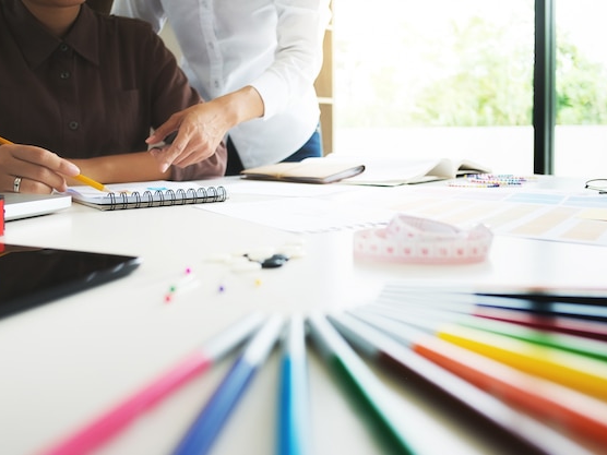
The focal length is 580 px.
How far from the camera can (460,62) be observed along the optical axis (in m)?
3.04

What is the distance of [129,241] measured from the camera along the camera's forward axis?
0.55 metres

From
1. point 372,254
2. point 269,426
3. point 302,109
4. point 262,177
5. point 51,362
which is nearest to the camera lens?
point 269,426

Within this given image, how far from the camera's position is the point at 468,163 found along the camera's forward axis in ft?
4.31

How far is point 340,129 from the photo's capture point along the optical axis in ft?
11.9

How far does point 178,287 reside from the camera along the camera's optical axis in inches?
14.8

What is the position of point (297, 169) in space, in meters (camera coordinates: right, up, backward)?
(-0.01, 0.12, -1.19)

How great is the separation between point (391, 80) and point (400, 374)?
3.29 m

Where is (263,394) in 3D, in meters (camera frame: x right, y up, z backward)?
(-0.02, -0.06, -0.23)

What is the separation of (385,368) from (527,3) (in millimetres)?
2563

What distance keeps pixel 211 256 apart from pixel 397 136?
306 centimetres

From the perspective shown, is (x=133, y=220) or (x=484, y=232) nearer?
(x=484, y=232)

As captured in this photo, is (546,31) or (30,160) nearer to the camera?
(30,160)

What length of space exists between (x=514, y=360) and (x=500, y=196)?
699mm

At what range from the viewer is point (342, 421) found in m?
0.20

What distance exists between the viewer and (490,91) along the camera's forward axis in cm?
291

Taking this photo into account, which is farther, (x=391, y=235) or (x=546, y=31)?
(x=546, y=31)

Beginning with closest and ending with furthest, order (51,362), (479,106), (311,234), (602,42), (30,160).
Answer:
(51,362), (311,234), (30,160), (602,42), (479,106)

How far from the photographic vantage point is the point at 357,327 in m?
0.27

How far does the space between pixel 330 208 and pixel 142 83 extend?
2.62ft

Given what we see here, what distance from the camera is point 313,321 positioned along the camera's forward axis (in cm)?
29

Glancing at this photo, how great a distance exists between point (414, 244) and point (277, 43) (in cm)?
111

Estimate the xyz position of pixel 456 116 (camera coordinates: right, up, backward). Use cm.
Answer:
(82, 60, -313)
